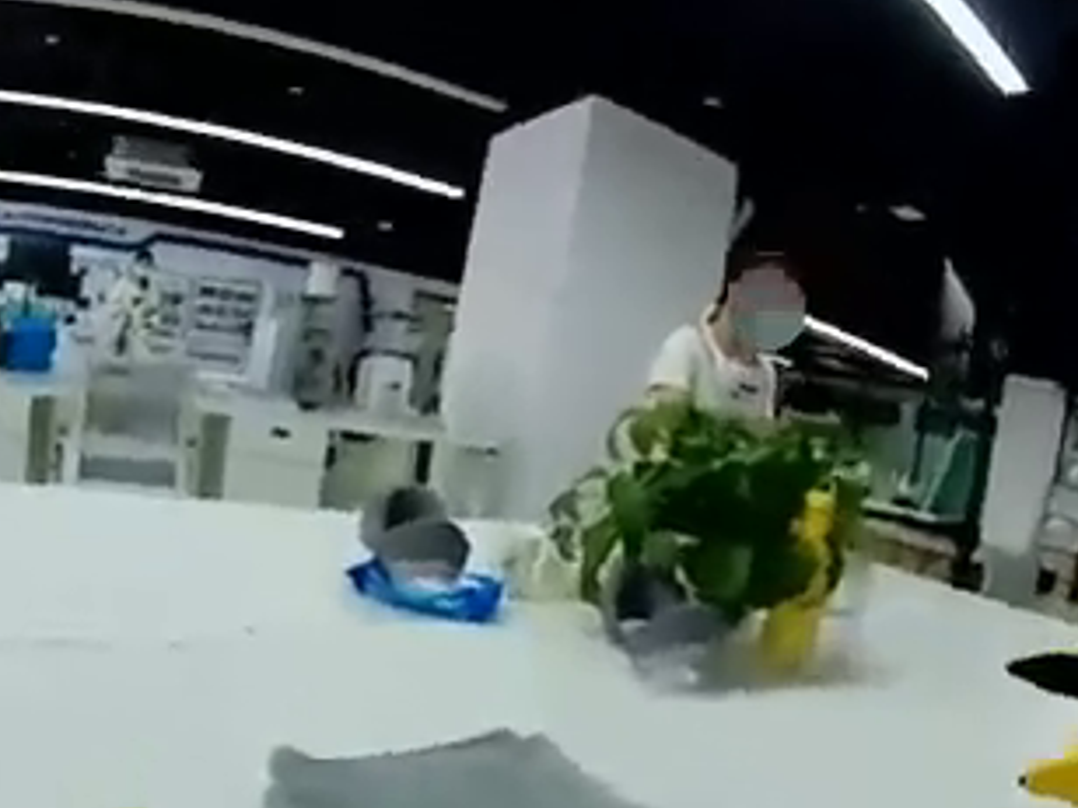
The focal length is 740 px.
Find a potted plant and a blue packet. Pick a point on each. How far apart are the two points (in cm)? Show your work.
Potted plant: pixel (712, 522), depth ~ 79.9 cm
Blue packet: pixel (470, 599), depth ~ 79.9 cm
Gap across the image ~ 27.6 cm
Depth gap = 79.9 - 79.9 = 0.0 cm
Total distance = sqrt(gap across the image**2 + depth gap**2) = sqrt(27.6**2 + 0.0**2) = 27.6 cm
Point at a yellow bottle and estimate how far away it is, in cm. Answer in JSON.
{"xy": [792, 627], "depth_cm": 81.3}
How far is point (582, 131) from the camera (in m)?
3.505
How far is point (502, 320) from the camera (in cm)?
387.4
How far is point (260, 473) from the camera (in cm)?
268.9
